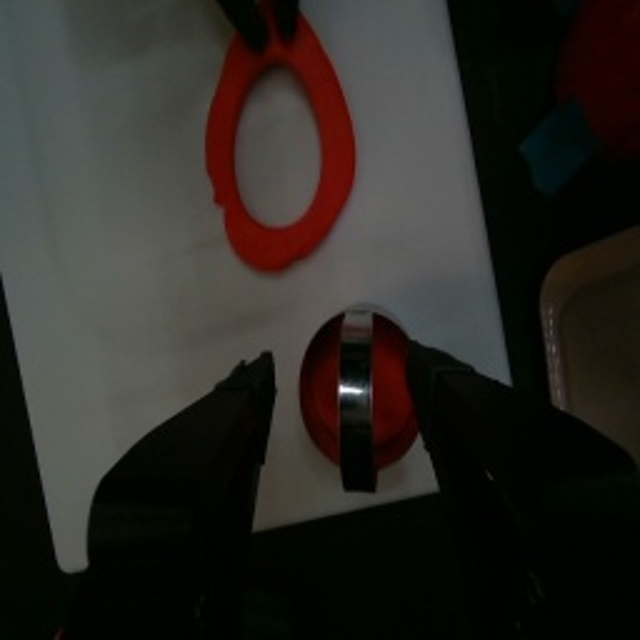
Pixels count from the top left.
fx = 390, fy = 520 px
Query: Tell me how far into the scene the round metal cutter located at (356, 403) sits, measured from the camera. (Unit: cm) Leave out the unit.
Result: 14.2
Query: how far between the round metal cutter located at (356, 403) and the point at (161, 48)
(Unit: cm) Leave out the unit.
Result: 18.4
Query: Let me know the depth of the point at (358, 258). (Unit: cm) Leave out the unit.
Result: 20.4
Query: What is the distance between the camera and the point at (373, 233) in cm? Leave out the unit.
Result: 20.2
